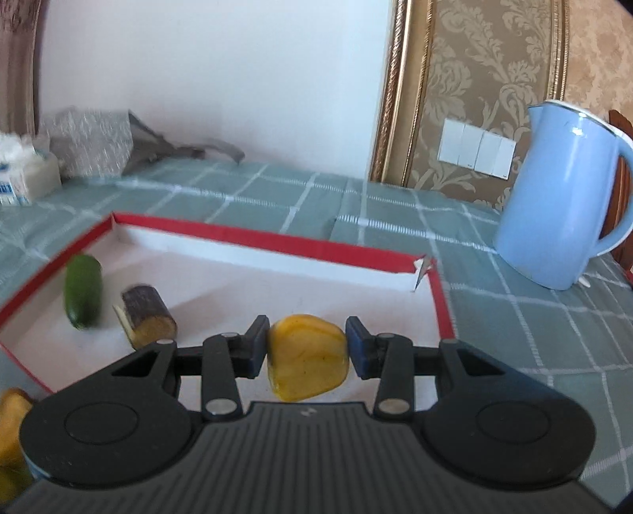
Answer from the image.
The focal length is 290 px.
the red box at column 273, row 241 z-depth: 0.253 metres
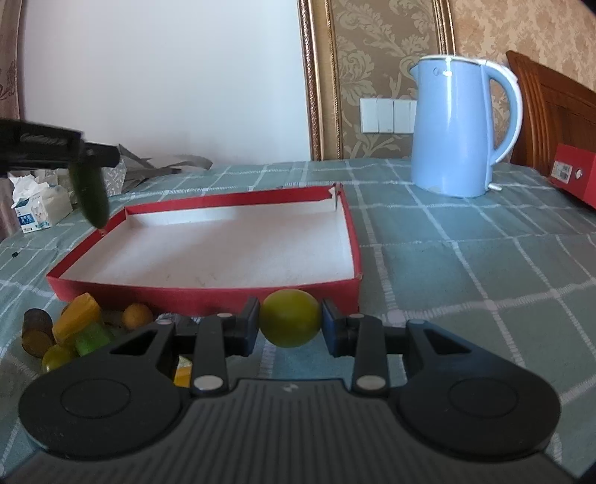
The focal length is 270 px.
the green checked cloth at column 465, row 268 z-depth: 0.228 metres
